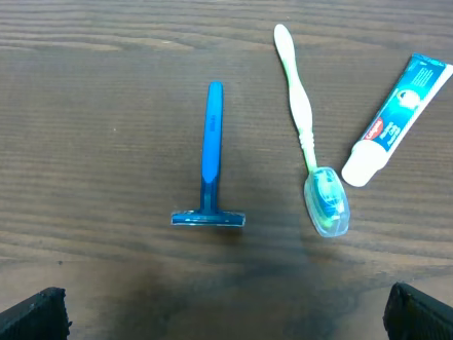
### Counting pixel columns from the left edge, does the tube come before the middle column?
No

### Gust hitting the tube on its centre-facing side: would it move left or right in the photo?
Right

